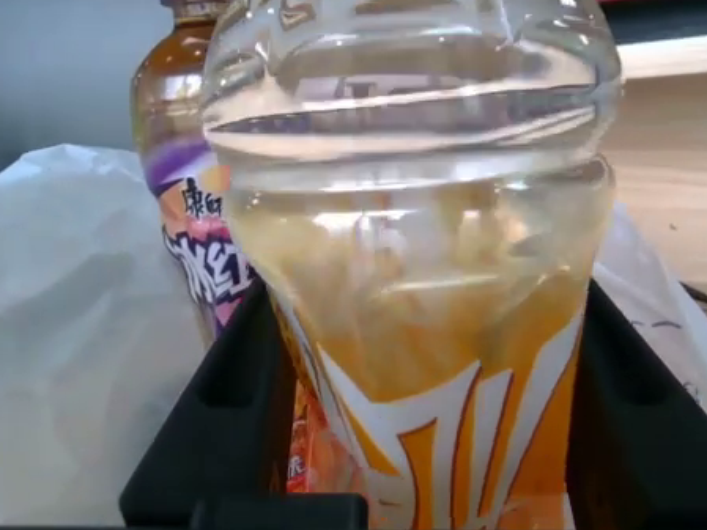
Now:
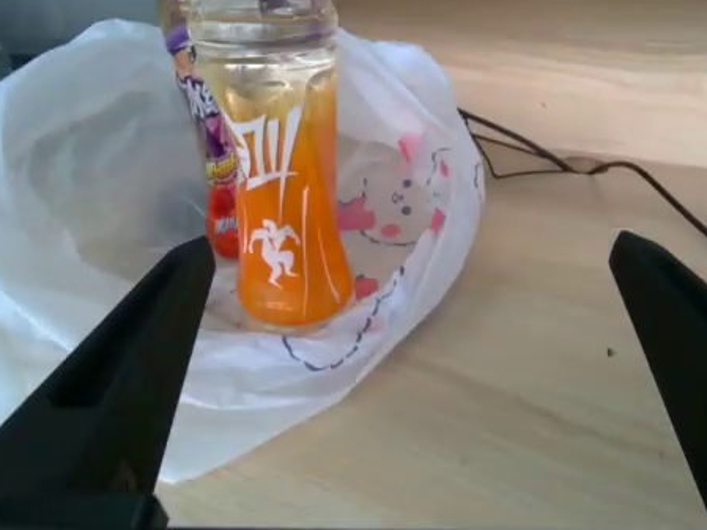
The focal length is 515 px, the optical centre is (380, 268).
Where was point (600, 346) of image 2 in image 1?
out of view
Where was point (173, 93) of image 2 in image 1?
[164, 258]
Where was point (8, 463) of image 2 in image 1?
on the gripper
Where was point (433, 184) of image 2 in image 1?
hidden
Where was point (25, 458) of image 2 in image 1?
on the gripper
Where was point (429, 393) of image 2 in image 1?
out of view
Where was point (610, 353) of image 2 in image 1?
out of view
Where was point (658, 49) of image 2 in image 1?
out of view
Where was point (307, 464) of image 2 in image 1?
out of view
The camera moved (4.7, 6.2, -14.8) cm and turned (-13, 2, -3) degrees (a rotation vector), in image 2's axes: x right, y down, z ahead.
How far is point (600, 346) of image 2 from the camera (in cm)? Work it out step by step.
In image 1: out of view, so can't triangulate
Depth ≈ 29.8 cm
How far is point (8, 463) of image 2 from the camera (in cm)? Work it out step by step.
In image 1: it moves with the camera, so can't triangulate
Depth ≈ 6.5 cm
